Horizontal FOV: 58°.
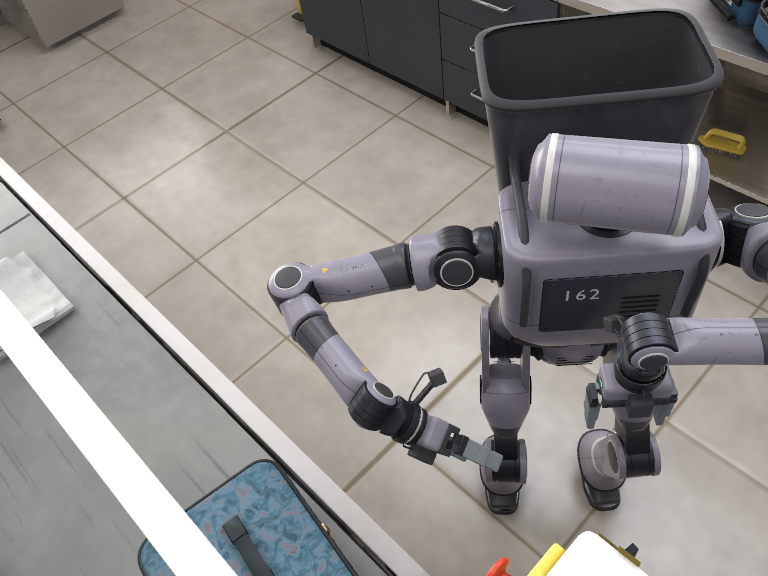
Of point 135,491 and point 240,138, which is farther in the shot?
point 240,138

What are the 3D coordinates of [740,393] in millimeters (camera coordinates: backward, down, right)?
(-2217, 341, 1152)

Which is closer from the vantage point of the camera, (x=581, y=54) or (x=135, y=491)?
(x=135, y=491)

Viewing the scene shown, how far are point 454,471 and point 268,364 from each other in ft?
2.58

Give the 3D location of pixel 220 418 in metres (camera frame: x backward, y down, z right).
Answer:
(-1.519, 0.289, -0.362)

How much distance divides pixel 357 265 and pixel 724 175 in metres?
1.77

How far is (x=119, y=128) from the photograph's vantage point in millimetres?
3527

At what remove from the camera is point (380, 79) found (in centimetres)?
352.7

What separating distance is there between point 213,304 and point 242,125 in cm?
112.6

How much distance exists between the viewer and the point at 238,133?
11.102 ft

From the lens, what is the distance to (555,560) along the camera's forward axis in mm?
630

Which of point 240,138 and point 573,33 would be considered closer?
point 573,33

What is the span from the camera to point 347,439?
2.28 meters

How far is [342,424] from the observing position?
231.6cm

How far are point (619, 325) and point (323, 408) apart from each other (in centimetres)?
150.1

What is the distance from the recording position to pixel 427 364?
2424 mm

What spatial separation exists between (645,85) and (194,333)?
6.208ft

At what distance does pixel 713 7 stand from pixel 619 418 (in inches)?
55.90

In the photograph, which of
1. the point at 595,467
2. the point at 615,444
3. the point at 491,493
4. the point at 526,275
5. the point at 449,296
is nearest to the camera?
the point at 526,275

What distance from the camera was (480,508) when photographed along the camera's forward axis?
2.08 meters

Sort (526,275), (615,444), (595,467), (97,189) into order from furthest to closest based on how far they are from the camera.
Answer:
(97,189) → (595,467) → (615,444) → (526,275)

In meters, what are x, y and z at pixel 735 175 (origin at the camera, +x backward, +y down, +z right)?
(-2.407, -0.395, 1.233)

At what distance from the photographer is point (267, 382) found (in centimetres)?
245.6
